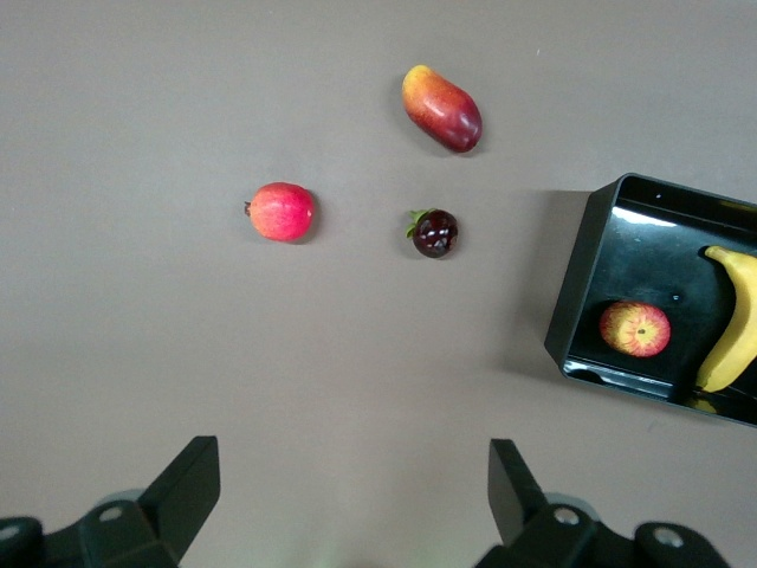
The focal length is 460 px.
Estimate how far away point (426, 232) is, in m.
0.566
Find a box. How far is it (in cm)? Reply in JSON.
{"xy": [577, 296], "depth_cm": 53.6}
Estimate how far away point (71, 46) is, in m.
0.614
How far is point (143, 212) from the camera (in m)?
0.635
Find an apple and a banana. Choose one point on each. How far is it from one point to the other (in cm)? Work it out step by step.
Apple: at (634, 329), depth ≈ 55.5 cm
Banana: at (729, 331), depth ≈ 59.5 cm
Difference across the image ≈ 14.7 cm
Depth difference = 59.5 - 55.5 = 4.0 cm
Distance = √(difference across the image² + depth difference²) = √(14.7² + 4.0²) = 15.2 cm
